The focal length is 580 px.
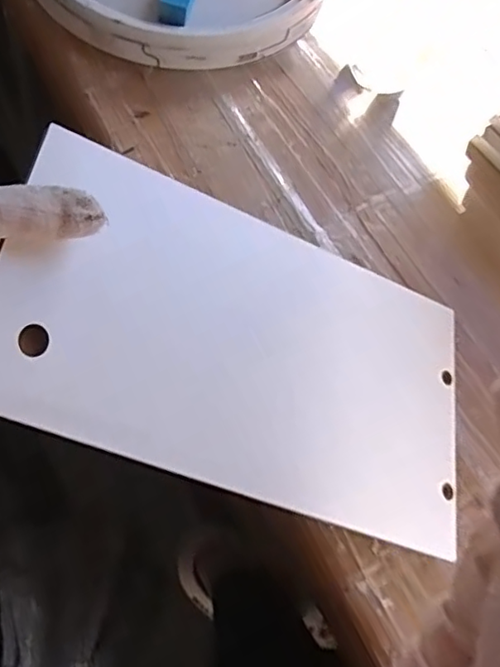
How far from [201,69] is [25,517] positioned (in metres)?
0.41

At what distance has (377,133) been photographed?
19.04 inches

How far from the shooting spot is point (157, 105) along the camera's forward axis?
434 mm

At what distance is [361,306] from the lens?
400 millimetres

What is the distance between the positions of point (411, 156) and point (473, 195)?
53mm

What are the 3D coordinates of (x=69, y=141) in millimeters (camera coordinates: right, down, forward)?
(-94, -101, 278)

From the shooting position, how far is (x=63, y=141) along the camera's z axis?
10.87 inches

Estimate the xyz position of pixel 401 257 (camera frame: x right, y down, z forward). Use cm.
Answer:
(10.5, -6.5, 45.8)

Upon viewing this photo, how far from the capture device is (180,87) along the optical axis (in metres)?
0.44

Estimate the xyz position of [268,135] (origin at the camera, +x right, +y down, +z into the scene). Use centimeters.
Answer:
(1.5, -16.2, 45.3)

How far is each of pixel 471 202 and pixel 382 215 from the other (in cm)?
7.3

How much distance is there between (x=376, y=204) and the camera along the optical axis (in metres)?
0.46

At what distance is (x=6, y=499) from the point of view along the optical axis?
51.9 centimetres

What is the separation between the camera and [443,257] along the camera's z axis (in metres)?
0.47

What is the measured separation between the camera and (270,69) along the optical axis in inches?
18.53
